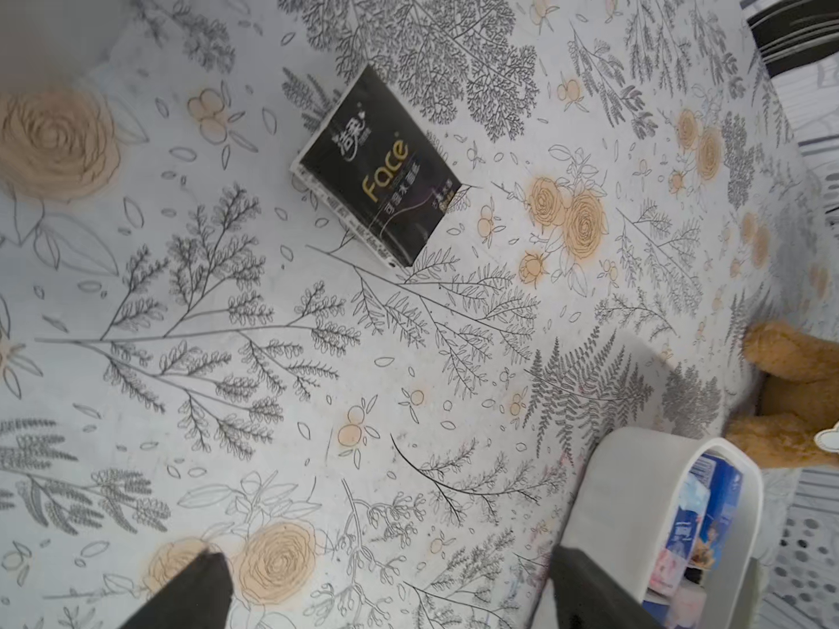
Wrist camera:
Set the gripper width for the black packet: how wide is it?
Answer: Somewhere near 62 mm.
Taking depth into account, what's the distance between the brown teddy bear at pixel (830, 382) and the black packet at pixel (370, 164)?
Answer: roughly 498 mm
